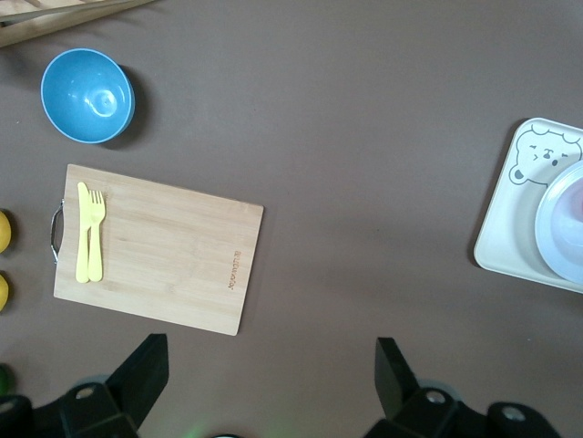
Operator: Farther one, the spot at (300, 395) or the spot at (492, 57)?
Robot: the spot at (300, 395)
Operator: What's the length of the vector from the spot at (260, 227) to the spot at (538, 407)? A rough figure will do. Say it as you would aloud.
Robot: six hundred twenty-eight millimetres
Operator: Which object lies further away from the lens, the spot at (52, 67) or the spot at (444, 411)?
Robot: the spot at (52, 67)
